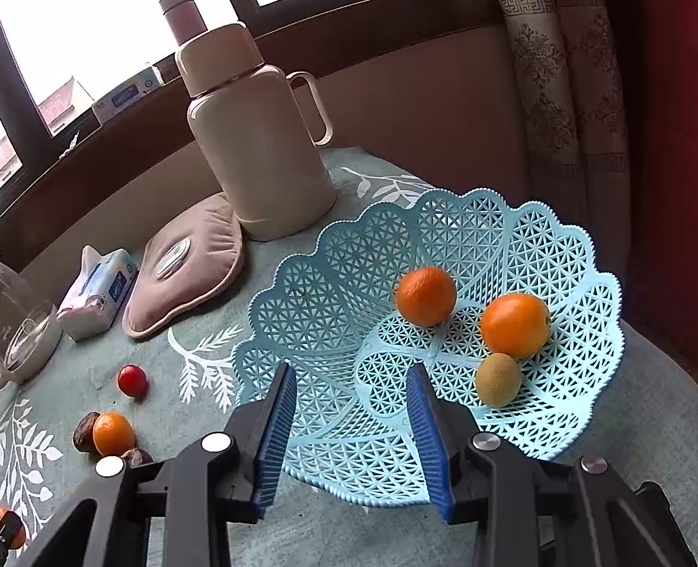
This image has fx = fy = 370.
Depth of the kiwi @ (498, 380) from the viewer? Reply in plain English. Looks like 17.1 centimeters.
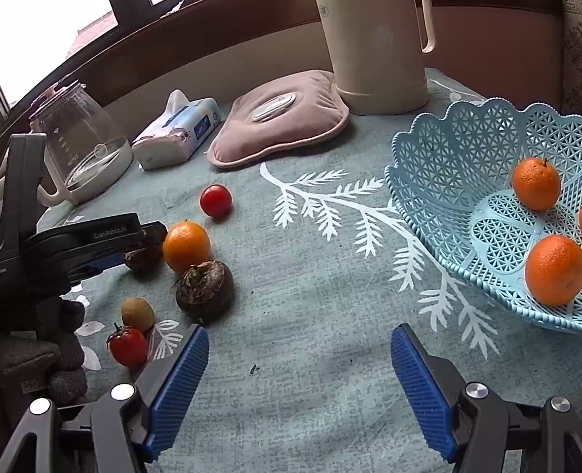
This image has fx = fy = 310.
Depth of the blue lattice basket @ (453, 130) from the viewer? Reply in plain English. Looks like 21.4 centimeters.
